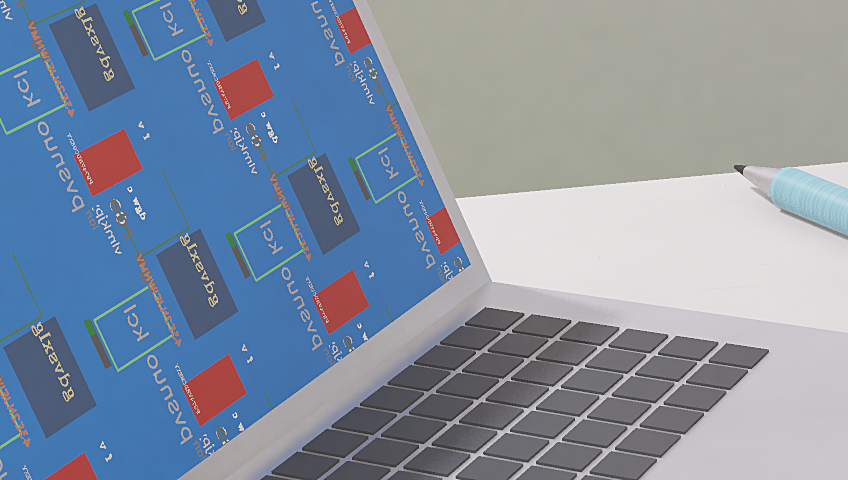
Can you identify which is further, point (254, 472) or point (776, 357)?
point (776, 357)

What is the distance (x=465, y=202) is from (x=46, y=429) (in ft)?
1.177

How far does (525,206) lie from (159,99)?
0.884 ft

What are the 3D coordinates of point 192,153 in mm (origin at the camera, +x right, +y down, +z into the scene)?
(-77, -29, 899)

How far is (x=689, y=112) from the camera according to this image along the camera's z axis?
3.484 m

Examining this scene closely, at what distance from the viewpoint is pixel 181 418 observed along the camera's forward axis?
85.9cm

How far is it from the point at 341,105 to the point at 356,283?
2.66 inches

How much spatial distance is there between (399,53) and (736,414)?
274.7 centimetres

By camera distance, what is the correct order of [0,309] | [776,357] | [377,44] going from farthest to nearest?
[377,44]
[776,357]
[0,309]

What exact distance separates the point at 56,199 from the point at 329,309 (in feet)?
0.425

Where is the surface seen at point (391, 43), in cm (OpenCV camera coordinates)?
(-4.3, -26.2, 361.8)

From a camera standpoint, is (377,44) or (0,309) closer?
(0,309)

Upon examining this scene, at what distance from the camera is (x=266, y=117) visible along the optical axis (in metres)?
0.936

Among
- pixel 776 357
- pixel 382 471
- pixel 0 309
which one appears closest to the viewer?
pixel 0 309

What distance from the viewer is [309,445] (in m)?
0.887

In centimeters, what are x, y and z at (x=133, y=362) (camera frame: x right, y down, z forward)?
(-9.1, 3.8, 84.9)

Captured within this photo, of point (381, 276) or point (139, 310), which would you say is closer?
point (139, 310)

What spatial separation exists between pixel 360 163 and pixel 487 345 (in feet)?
0.263

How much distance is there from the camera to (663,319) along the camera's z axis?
3.190 ft

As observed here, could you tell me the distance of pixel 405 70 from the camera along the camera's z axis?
3.624 m

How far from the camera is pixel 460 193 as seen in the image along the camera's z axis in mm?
3656

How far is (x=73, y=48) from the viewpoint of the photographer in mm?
867

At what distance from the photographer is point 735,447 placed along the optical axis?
2.849 ft
